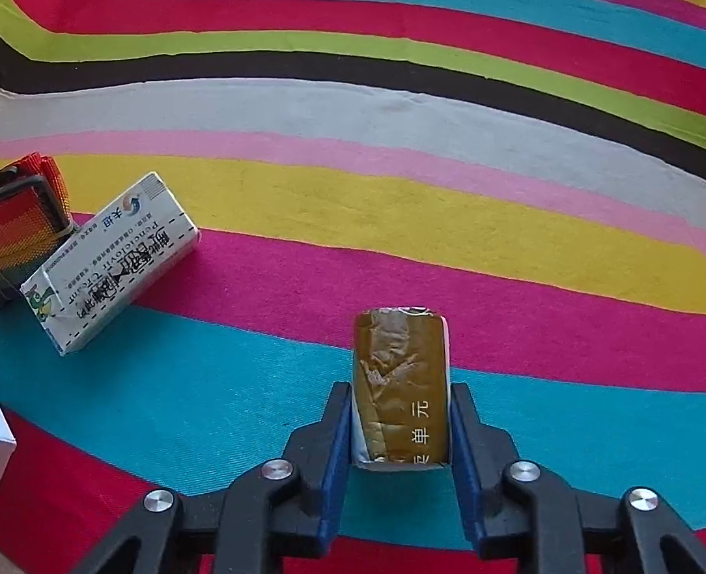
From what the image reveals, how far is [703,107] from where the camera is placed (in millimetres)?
233

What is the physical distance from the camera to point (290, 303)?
0.503 feet

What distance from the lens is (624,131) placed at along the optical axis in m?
0.225

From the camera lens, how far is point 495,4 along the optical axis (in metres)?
0.290

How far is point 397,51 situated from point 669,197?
0.217 meters

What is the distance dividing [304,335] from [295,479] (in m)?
0.073

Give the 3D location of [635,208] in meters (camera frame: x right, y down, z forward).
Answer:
(0.159, -0.046, 0.184)

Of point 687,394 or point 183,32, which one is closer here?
point 687,394

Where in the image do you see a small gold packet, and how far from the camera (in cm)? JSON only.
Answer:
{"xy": [402, 386], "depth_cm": 10.6}

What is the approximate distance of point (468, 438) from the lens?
0.088m

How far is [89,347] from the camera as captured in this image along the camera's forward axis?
143 millimetres

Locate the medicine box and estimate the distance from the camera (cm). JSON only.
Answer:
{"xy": [112, 269], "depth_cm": 13.1}

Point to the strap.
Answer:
(6, 236)

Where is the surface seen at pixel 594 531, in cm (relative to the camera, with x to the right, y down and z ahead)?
(4.6, 4.8, 5.7)

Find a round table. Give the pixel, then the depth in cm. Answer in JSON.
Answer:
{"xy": [470, 132], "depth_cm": 20.9}

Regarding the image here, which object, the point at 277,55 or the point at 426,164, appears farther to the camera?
the point at 277,55

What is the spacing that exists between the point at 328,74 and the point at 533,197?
156 millimetres

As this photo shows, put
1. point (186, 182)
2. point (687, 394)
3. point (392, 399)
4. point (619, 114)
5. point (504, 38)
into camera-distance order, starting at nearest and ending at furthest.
1. point (392, 399)
2. point (687, 394)
3. point (186, 182)
4. point (619, 114)
5. point (504, 38)

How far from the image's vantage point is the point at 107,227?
13.1 cm

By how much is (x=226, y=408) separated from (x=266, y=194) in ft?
0.326

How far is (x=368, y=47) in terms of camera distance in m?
0.264
